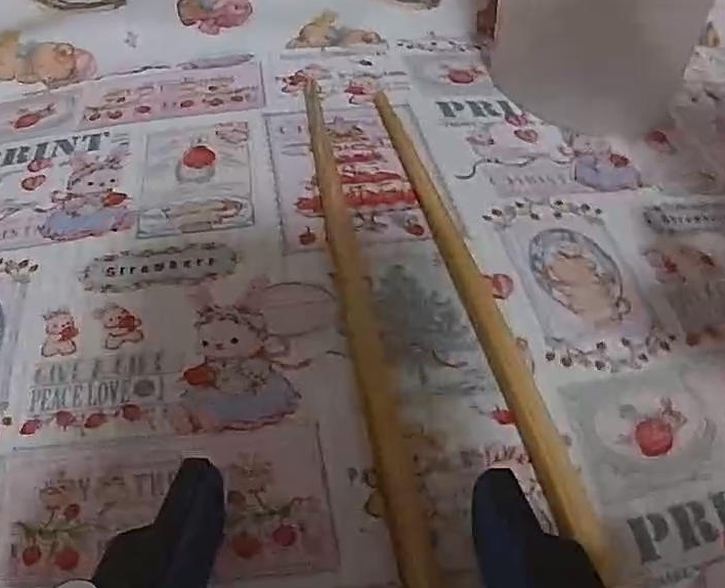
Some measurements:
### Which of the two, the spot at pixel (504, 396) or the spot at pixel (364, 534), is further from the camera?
spot at pixel (504, 396)

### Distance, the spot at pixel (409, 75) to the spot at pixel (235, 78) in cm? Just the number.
6.9

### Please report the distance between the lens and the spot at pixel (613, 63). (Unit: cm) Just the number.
20.1

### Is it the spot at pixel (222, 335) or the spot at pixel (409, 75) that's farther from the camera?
spot at pixel (409, 75)

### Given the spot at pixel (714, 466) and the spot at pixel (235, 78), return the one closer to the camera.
spot at pixel (714, 466)

